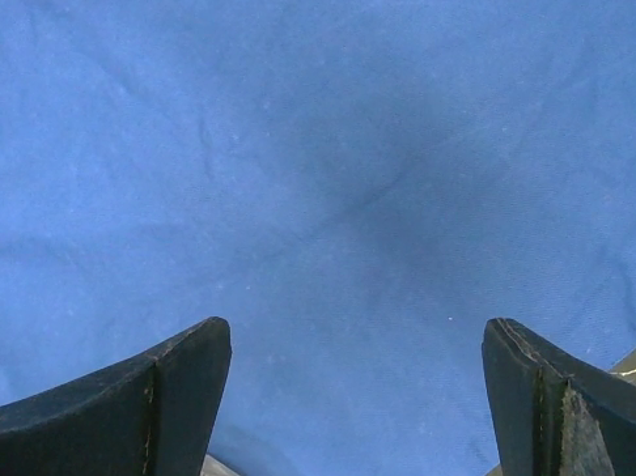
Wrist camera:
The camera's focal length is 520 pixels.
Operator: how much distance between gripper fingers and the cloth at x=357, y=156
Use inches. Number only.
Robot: 4.5
